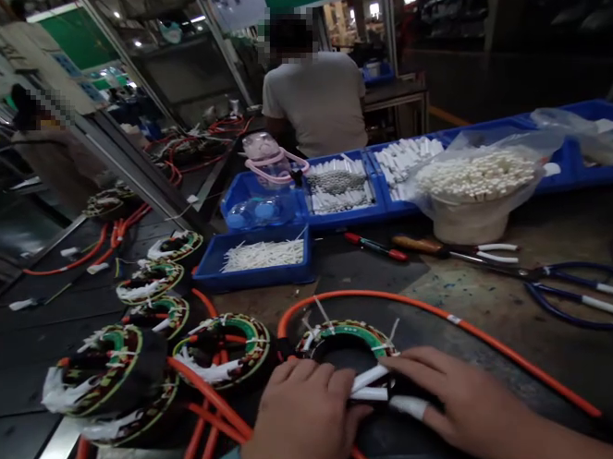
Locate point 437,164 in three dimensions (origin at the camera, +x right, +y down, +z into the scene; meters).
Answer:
(0.181, -0.117, 0.407)

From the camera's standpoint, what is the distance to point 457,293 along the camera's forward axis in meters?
0.38

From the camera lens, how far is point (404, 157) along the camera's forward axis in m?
0.58

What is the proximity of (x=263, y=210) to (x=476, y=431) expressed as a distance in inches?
17.17

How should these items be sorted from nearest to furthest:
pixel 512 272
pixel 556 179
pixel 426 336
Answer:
pixel 426 336 → pixel 512 272 → pixel 556 179

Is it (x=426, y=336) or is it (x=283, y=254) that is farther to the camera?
(x=283, y=254)

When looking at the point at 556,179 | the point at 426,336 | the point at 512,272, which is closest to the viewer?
the point at 426,336

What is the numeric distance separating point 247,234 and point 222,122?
163.4cm

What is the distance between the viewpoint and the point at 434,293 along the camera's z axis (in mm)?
392

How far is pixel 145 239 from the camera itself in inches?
33.03

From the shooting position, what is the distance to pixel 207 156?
1325 mm

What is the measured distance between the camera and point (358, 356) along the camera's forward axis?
1.098ft

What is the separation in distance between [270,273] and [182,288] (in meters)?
0.19

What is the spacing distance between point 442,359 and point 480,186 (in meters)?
0.28

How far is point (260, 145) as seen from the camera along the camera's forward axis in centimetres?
59.6

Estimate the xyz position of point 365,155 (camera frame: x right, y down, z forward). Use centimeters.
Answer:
(12.7, -20.7, 63.8)

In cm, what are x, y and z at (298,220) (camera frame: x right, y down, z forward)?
(-1.5, -2.0, 54.8)

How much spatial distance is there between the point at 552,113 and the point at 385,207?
1.400 feet

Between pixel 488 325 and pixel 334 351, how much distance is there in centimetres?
19.5

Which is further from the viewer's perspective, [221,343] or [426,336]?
[221,343]

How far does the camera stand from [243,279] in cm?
47.9

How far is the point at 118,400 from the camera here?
30.9cm

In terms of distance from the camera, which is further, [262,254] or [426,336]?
[262,254]
